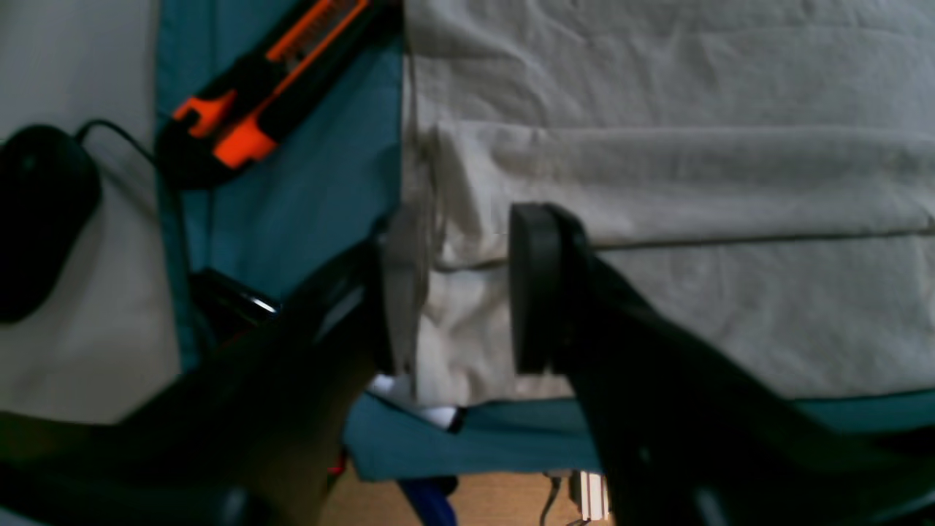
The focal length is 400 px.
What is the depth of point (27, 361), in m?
0.207
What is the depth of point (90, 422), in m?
0.206
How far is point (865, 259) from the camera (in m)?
0.202
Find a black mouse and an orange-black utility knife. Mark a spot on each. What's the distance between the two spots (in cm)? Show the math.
Black mouse: at (36, 212), depth ≈ 19.8 cm
Orange-black utility knife: at (264, 95), depth ≈ 18.9 cm
Gap across the image ≈ 13.5 cm
Depth gap = 19.8 − 18.9 = 0.9 cm
Distance = √(gap across the image² + depth gap²) = √(13.5² + 0.9²) = 13.5 cm
